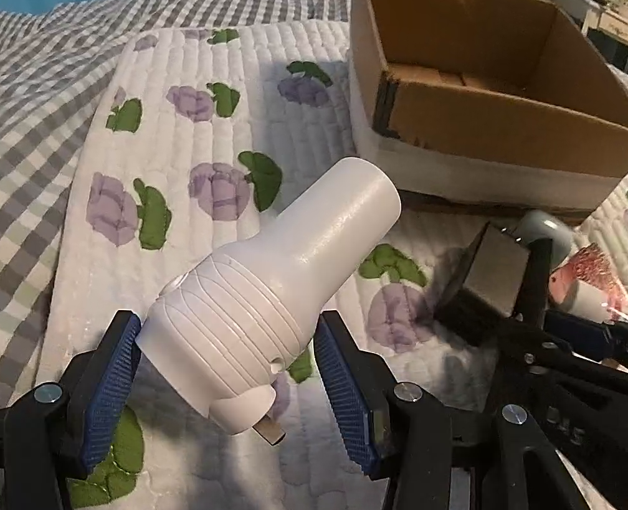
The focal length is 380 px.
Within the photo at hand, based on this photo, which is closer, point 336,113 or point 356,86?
point 356,86

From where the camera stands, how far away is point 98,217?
16.1cm

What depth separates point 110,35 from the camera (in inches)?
13.24

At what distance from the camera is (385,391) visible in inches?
3.21

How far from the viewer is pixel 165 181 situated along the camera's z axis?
0.222 m

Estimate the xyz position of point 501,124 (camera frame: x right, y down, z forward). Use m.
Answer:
(0.108, -0.067, 0.186)

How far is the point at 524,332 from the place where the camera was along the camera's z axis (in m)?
0.169

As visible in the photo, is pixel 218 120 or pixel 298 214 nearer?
pixel 298 214

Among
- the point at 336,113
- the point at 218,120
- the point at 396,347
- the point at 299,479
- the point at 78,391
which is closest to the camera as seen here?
the point at 78,391

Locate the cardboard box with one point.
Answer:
[490,87]

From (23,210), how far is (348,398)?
0.148m

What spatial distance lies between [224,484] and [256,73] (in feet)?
1.071

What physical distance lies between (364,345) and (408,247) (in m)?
0.078

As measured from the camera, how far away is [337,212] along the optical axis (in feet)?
0.384

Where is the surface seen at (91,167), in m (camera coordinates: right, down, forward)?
(-0.118, -0.046, 0.176)

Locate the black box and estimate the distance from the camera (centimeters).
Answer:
[483,286], 20.9 centimeters

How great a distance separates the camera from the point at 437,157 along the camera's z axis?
0.212m

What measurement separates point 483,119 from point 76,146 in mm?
231

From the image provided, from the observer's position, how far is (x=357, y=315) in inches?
8.75
